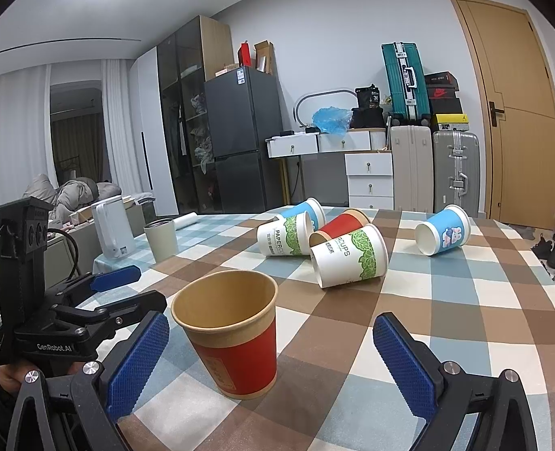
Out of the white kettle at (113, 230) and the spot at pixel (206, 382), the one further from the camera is the white kettle at (113, 230).
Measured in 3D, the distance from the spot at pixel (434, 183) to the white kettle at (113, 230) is 1.9 meters.
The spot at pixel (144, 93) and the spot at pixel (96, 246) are 3.5 meters apart.
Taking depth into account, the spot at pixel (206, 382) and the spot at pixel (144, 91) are 4.5 meters apart.
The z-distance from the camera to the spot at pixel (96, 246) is 1.0 meters.
